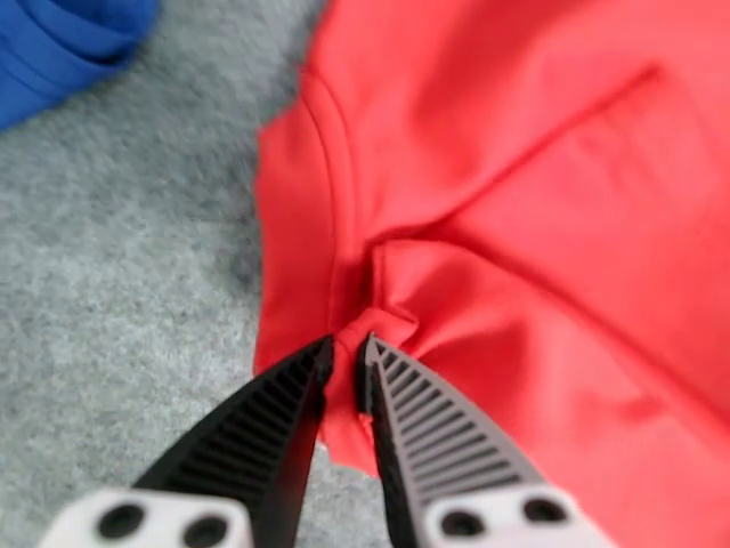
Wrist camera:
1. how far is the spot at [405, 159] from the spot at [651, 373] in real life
9.6 cm
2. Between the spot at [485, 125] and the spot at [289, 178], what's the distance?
5.5 cm
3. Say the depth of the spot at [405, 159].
14.2 cm
